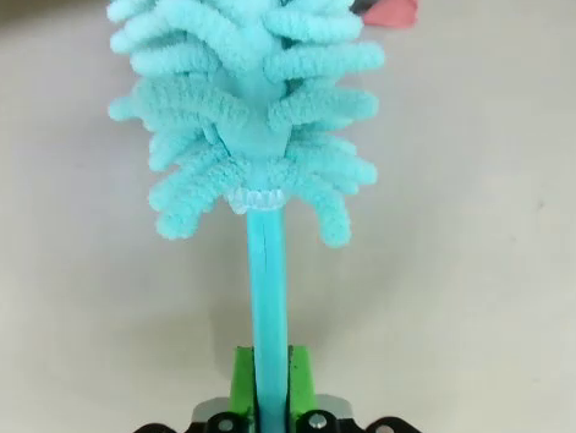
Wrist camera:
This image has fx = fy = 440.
Could you check which is nearer to the camera, point [559, 60] or the duster at pixel [250, 99]?
Answer: Should be the duster at pixel [250, 99].
What distance separates point [517, 422] from the camera?
Answer: Roughly 245 millimeters.
Estimate the distance that separates the duster at pixel [250, 99] and point [253, 420].
Answer: About 85 millimeters, straight-line.
What depth would a depth sensor at the camera report for point [253, 420]?
Answer: I'd estimate 112 millimeters.
is point [73, 420] more distant from the lens than point [263, 154]
Answer: Yep.
